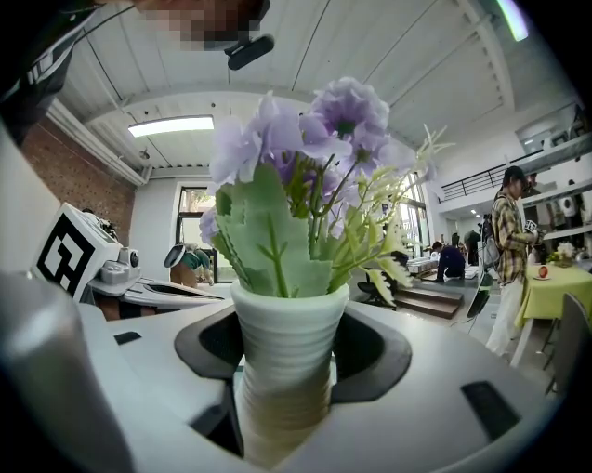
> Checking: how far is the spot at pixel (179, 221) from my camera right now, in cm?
About 260.6 centimeters.
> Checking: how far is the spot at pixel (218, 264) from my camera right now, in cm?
About 280.4 centimeters.
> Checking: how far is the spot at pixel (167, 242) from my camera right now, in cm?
About 227.4 centimeters.
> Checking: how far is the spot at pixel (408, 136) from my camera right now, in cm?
About 168.0 centimeters.
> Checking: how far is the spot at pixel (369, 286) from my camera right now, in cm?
About 215.9 centimeters.
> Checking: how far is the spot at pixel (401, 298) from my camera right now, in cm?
About 212.3 centimeters.
